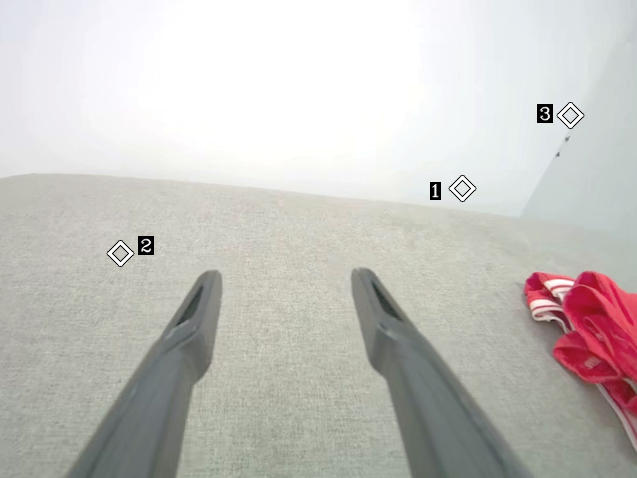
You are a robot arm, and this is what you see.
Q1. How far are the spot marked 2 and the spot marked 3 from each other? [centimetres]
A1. About 86.8 centimetres

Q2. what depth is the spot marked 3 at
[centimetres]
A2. About 70.4 centimetres

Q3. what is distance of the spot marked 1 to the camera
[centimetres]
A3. About 75.0 centimetres

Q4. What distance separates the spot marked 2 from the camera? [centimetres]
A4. About 28.2 centimetres

